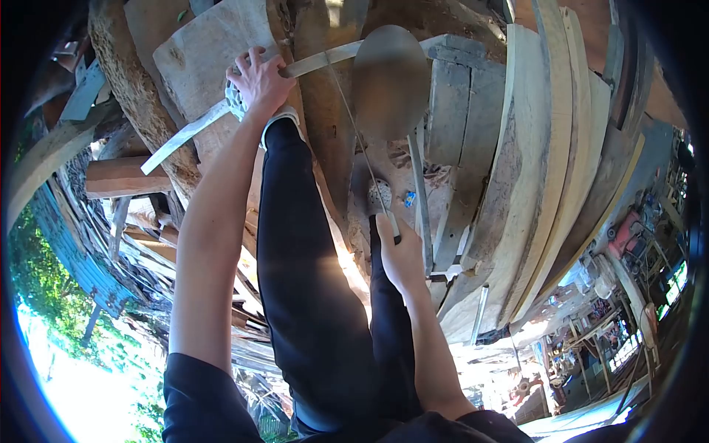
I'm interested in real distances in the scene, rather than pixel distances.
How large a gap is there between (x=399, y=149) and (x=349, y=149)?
0.350m

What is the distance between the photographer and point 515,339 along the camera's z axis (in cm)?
335.8

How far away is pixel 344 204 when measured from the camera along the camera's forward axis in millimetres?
874

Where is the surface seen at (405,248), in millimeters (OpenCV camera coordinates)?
(79, 35, 356)

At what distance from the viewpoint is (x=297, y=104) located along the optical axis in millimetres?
487

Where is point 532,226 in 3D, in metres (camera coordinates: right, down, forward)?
(0.326, -0.001, 0.323)

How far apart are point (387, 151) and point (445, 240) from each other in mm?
630

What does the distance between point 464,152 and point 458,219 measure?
0.151 meters

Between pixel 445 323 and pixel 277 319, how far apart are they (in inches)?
19.70

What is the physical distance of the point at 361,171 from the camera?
1.032m

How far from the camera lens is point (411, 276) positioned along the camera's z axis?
1.149 feet

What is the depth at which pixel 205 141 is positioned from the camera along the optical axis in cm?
47.1

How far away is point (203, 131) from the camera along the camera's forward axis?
1.455 ft

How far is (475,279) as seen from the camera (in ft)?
1.409

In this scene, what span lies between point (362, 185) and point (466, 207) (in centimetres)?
68.6

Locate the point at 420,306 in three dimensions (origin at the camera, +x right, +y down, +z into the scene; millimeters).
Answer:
(106, 131, 342)

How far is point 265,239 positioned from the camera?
27.9 cm

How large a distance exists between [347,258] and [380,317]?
0.330 metres
